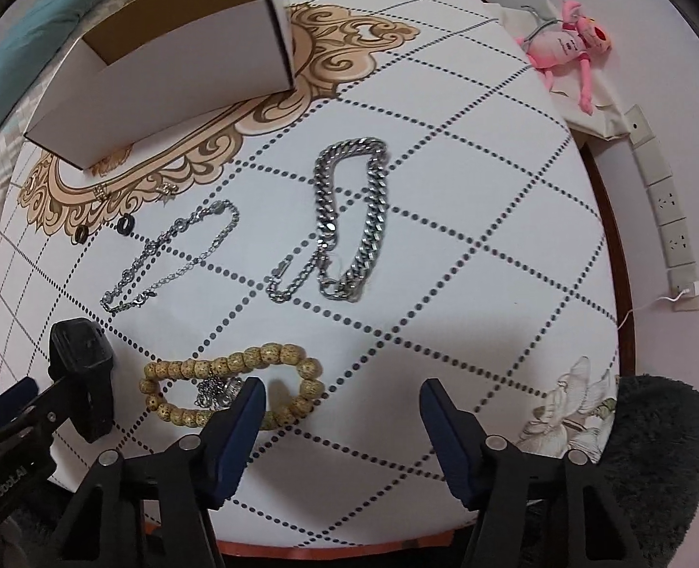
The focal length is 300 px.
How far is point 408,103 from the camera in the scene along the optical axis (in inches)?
5.67

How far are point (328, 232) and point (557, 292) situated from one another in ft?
0.40

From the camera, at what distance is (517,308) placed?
12.8cm

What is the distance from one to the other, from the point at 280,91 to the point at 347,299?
12.9cm

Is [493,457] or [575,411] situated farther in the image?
[575,411]

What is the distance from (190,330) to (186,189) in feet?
0.25

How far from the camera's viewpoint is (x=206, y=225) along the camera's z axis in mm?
137

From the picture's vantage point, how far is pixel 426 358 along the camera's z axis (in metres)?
0.13

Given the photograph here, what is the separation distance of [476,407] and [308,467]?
84 mm

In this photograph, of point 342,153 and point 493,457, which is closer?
point 493,457

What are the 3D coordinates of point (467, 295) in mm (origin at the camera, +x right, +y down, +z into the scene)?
(54, 5, 129)

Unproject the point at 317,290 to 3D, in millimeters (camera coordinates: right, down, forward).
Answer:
(-14, 3, 131)

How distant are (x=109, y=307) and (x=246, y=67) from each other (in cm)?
15.5

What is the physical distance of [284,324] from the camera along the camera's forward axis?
0.13 meters

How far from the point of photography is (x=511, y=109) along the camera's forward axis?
143 mm

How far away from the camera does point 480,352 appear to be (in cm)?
12.6

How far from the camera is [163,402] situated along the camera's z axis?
0.404 feet

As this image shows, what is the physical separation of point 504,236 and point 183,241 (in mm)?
161

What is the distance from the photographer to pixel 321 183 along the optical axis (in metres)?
0.14

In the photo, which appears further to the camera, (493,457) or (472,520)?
(472,520)

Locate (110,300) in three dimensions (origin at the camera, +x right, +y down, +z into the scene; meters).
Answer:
(-0.138, 0.006, 0.132)
